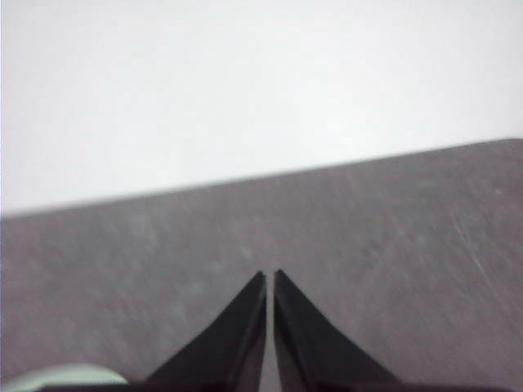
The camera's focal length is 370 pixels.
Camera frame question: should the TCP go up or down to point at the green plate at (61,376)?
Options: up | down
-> down
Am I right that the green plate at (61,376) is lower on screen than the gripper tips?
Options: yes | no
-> yes
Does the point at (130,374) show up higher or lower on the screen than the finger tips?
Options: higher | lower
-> lower
